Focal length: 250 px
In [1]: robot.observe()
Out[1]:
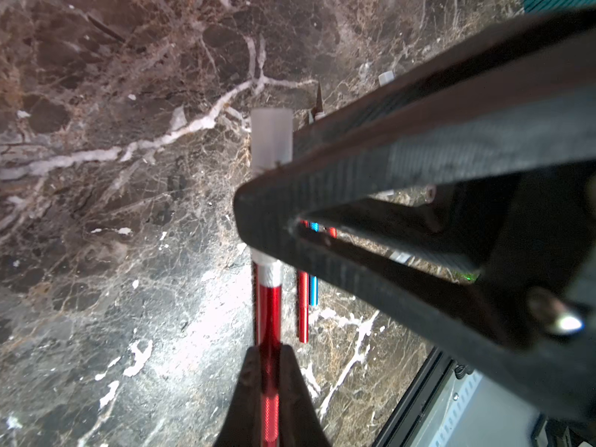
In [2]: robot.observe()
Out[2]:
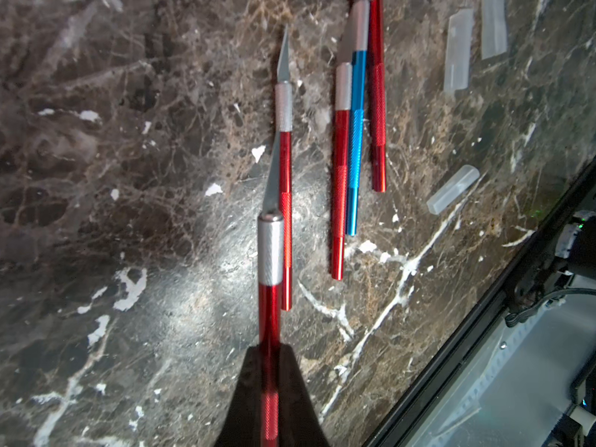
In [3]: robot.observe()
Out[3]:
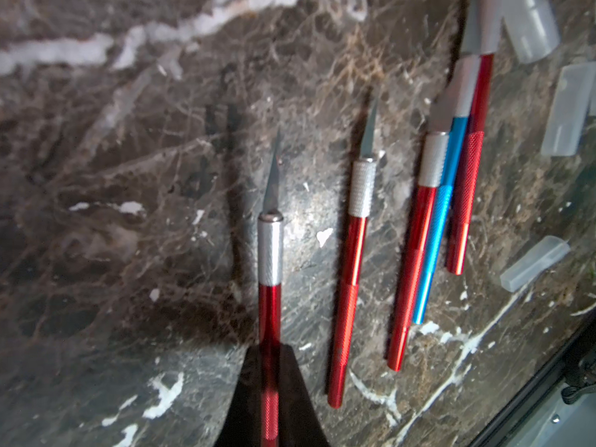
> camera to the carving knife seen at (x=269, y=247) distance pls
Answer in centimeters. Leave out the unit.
7.3
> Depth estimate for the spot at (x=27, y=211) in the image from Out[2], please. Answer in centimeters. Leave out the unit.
8.3
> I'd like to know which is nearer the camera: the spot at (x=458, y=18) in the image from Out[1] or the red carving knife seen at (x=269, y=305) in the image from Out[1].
red carving knife seen at (x=269, y=305) in the image from Out[1]
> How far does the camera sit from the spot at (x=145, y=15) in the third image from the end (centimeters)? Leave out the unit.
12.1
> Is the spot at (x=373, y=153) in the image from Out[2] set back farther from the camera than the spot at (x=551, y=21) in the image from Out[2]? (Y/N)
N
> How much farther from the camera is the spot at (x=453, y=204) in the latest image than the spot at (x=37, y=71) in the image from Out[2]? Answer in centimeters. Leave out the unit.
5.7
